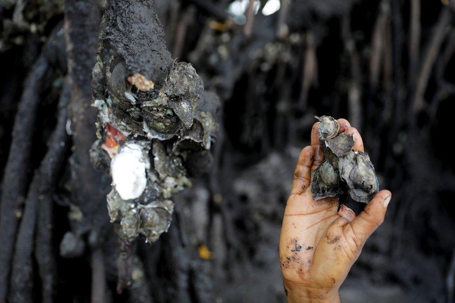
**Question:** Would the oyster @ <343, 168> go between two walls 3 centimetres apart? True or false?
**Answer:** False

**Question:** Would the oyster shell @ <359, 175> go between two walls 2 centimetres apart? True or false?
**Answer:** False

**Question:** Would the oyster cluster @ <153, 151> go between two walls 30 centimetres apart? True or false?
**Answer:** True

**Question:** For real, which is bigger: the oyster @ <343, 168> or the oyster cluster @ <153, 151>?
**Answer:** The oyster cluster

**Question:** Which would measure longer end to end, the orange shell fragment @ <141, 82> or the oyster shell @ <359, 175>?
**Answer:** The oyster shell

**Question:** Judging from the image, how far is the oyster cluster @ <153, 151> from the orange shell fragment @ <141, 82>? Roughly is fine. Write numbers in words.
**Answer:** Eleven centimetres

